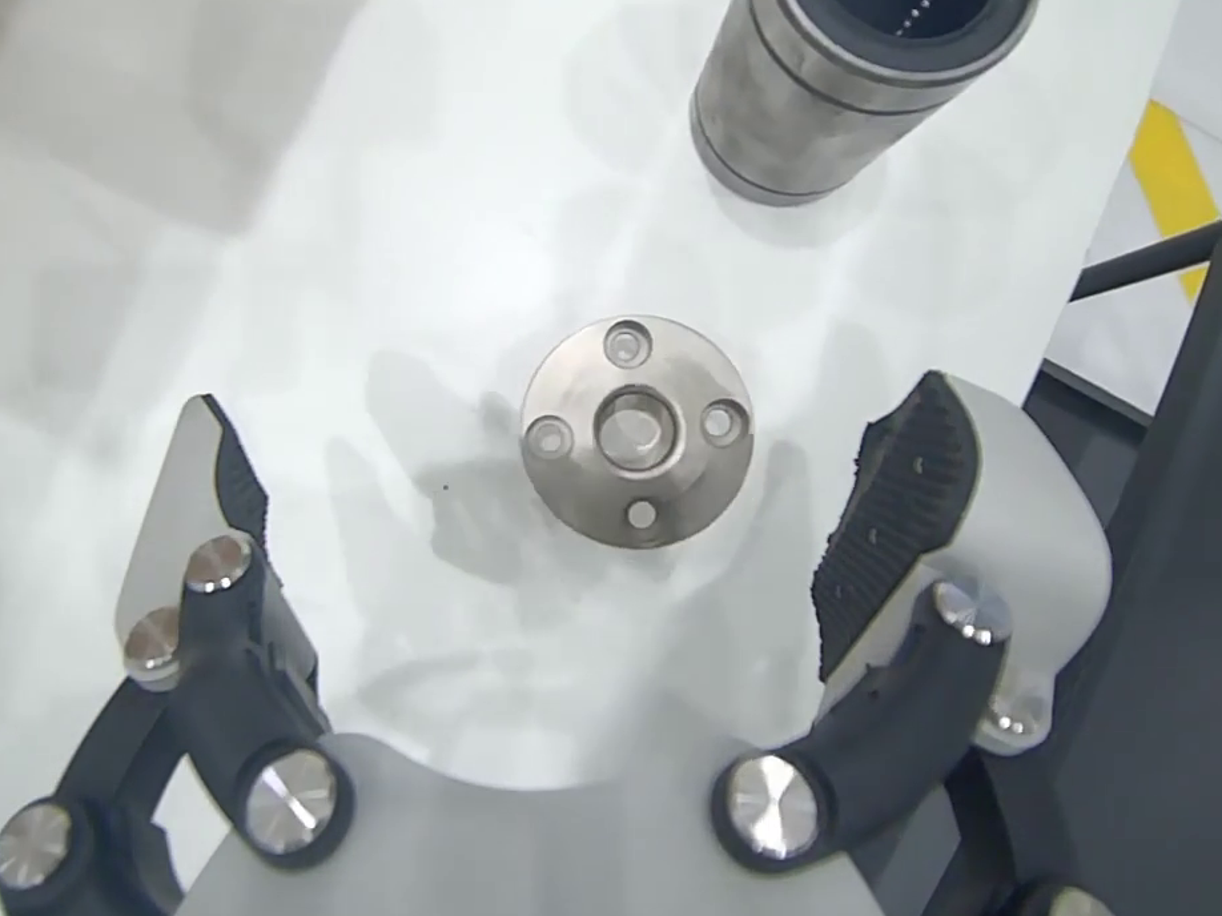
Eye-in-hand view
open gripper how much for the metal flange at 636,453? Don't use digits.
Six centimetres
how far away is the worktop at 132,223 from the metal flange at 636,453
Don't use digits.
Sixteen centimetres
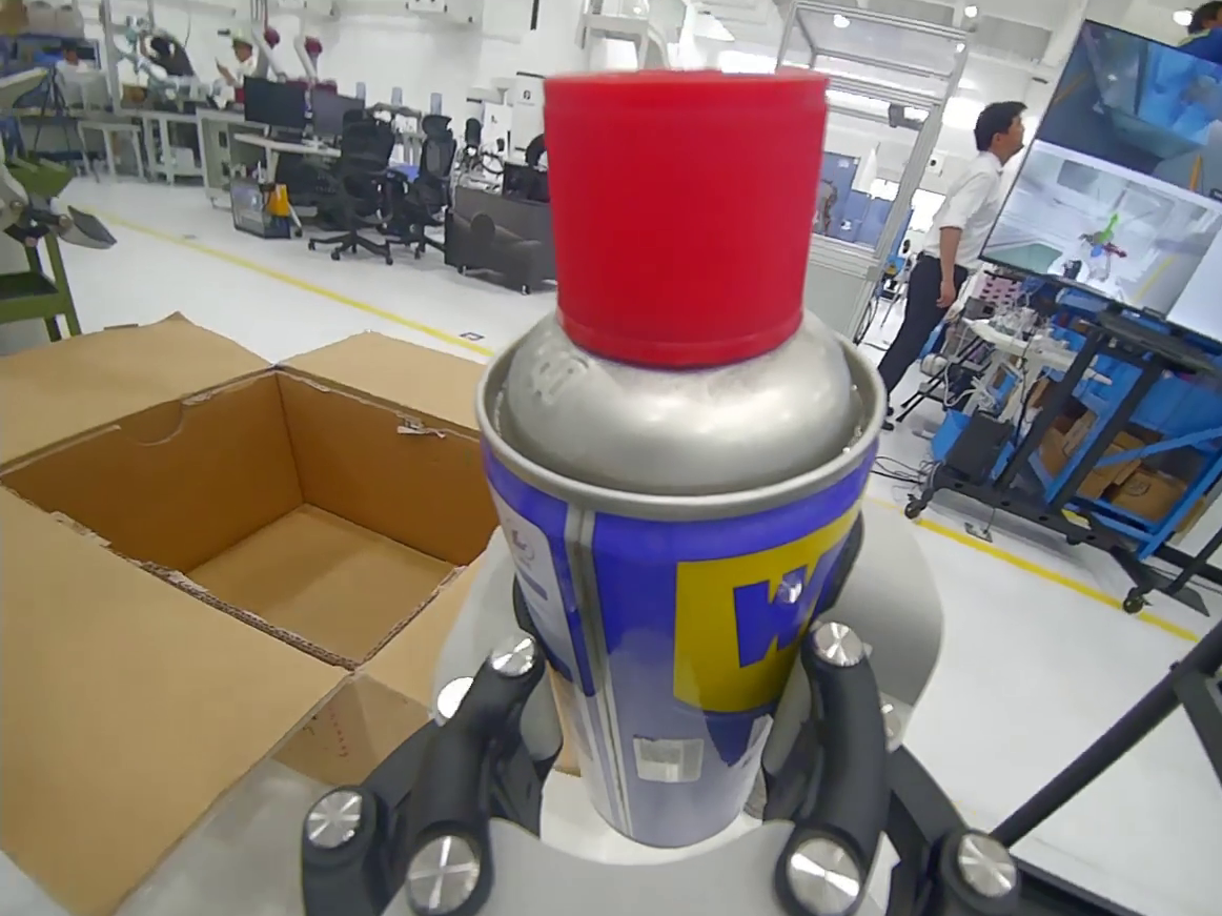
open gripper how much for the red cap at 684,205? Don't use digits.
Three centimetres
how far away is the spray can at 673,489 from the red cap at 684,205
Don't use digits.
Three centimetres
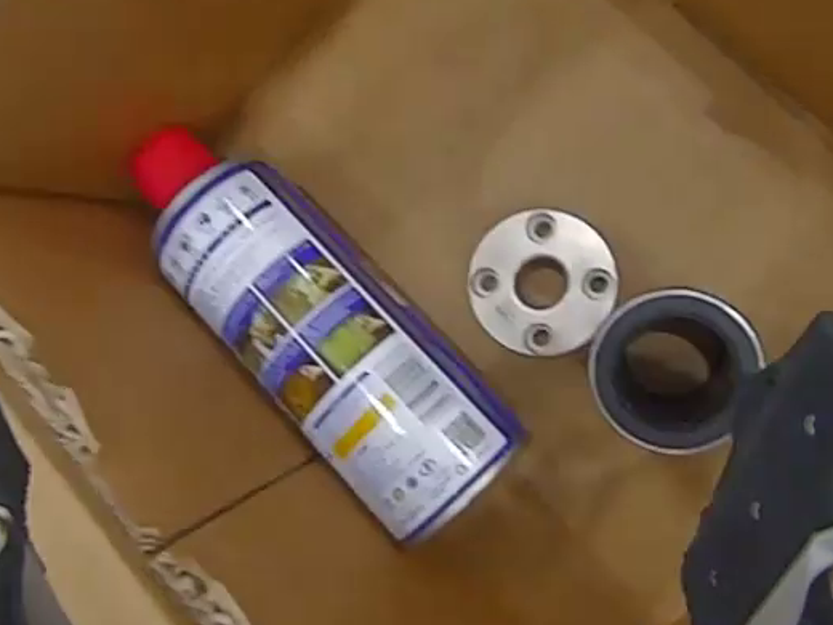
open gripper how much for the spray can at 325,345? Don't use digits.
Six centimetres
how far away is the metal flange at 542,282 from the spray can at 325,345
Don't use digits.
Nine centimetres
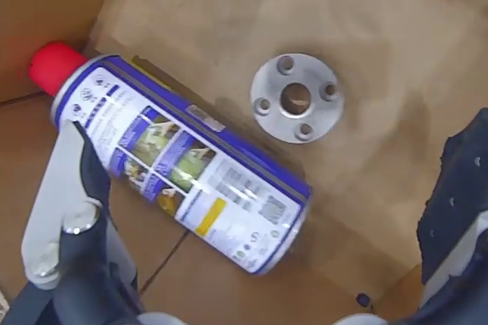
how far away is the spray can at 180,155 from the round metal disc at 297,96
Don't use digits.
Eight centimetres
